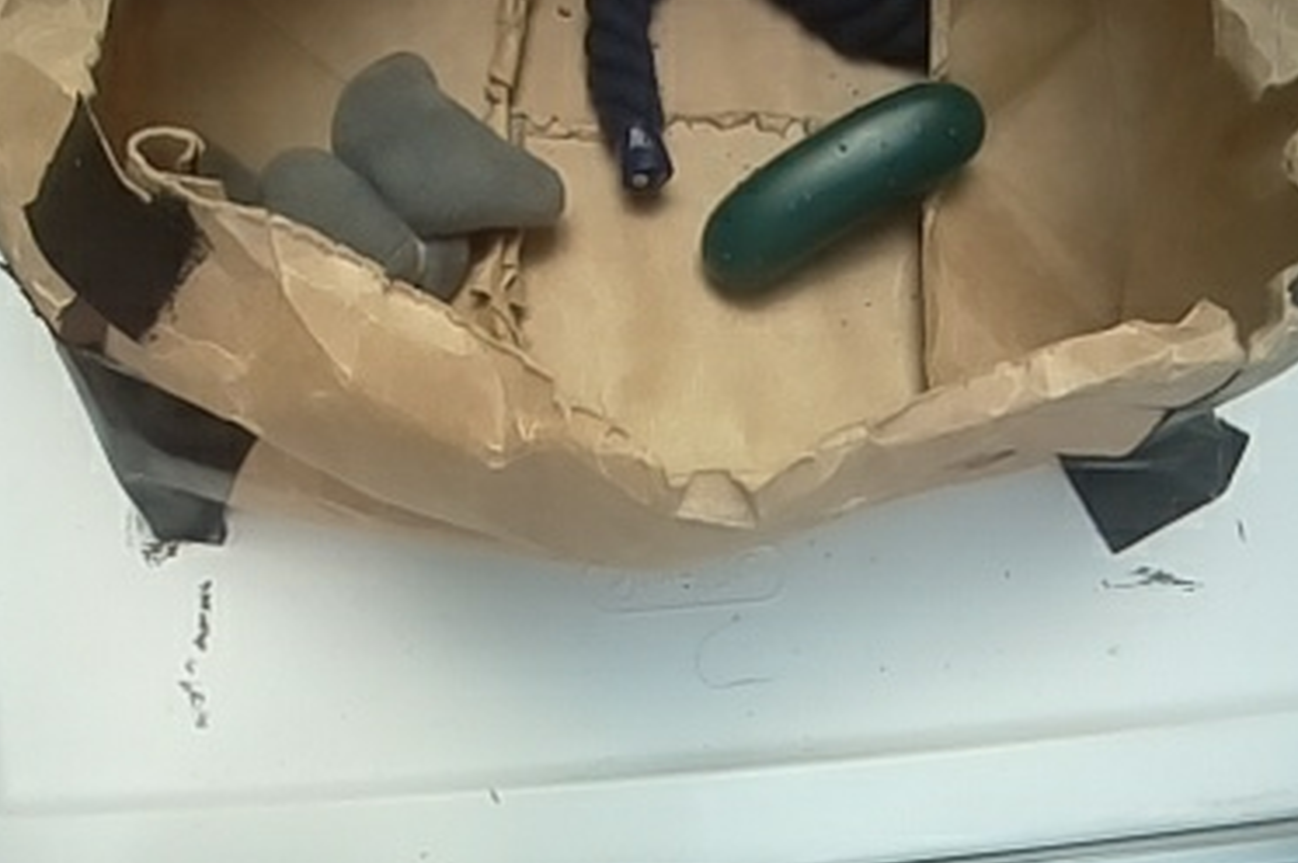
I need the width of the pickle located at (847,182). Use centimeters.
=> 2.7 cm.
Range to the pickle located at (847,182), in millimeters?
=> 264 mm.
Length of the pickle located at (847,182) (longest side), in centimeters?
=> 7.4 cm.
